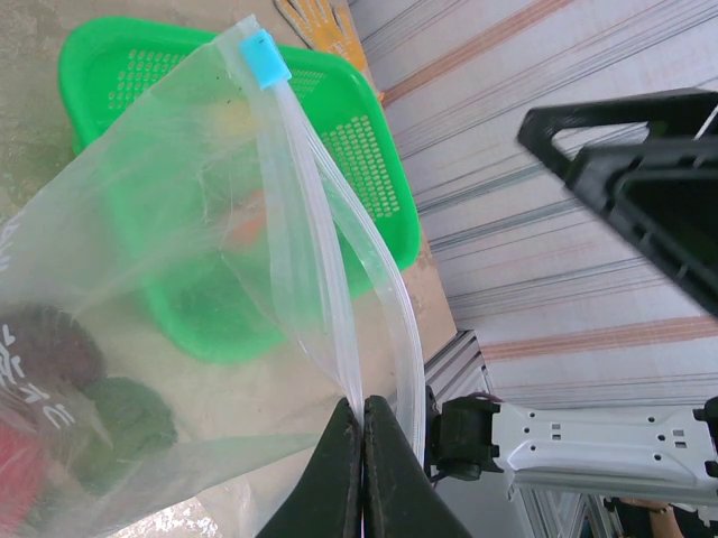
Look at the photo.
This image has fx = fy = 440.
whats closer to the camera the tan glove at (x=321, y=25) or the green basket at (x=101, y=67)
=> green basket
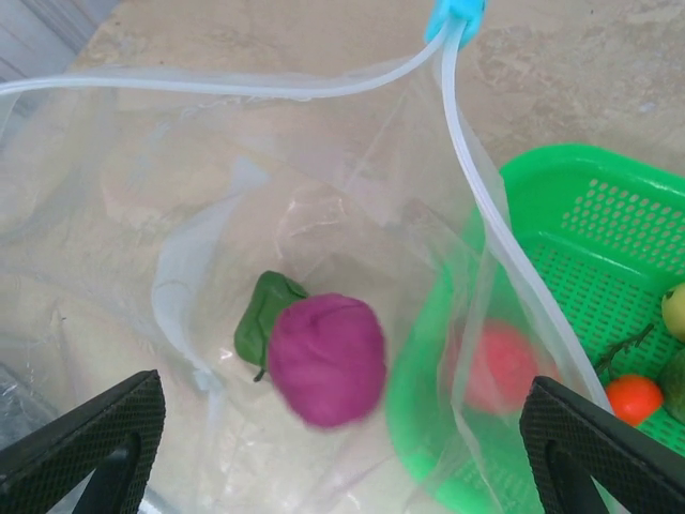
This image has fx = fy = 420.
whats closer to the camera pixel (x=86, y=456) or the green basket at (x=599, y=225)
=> pixel (x=86, y=456)
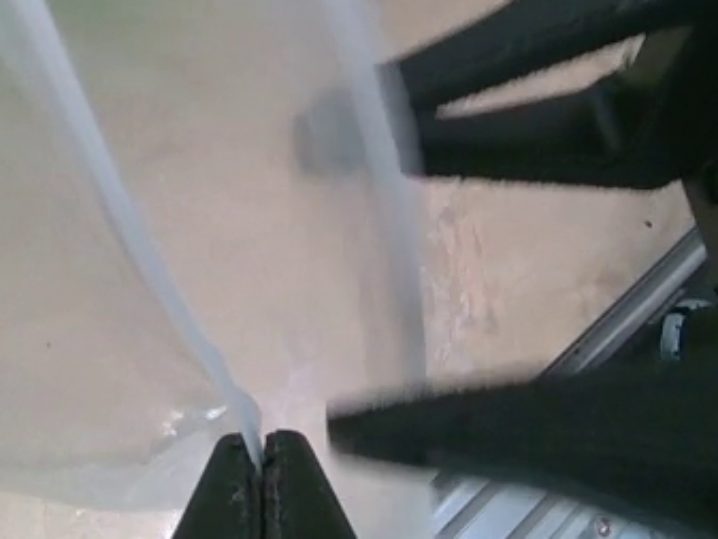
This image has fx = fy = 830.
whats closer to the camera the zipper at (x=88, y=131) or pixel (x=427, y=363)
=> zipper at (x=88, y=131)
